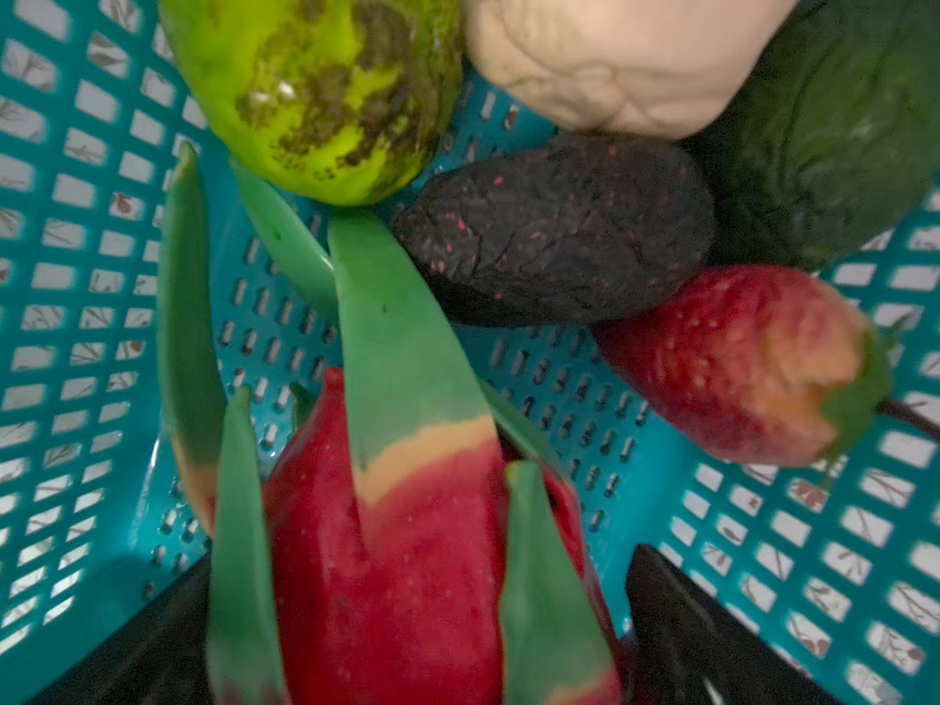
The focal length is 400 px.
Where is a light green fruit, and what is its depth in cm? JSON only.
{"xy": [324, 84], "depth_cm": 7.9}
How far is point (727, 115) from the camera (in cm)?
10.9
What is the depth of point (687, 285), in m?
0.11
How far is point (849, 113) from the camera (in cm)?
9.3
